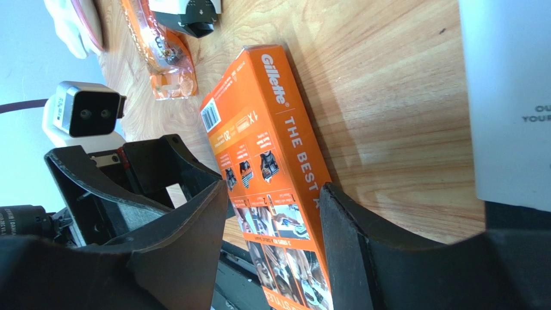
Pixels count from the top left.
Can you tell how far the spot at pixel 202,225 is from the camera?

9.9cm

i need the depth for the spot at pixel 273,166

15.7cm

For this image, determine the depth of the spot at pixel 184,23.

19.0cm

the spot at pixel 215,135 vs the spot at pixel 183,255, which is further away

The spot at pixel 215,135

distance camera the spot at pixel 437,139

11.1cm

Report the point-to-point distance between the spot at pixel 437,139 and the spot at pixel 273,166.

8.2cm

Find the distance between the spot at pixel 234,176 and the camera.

20.3cm

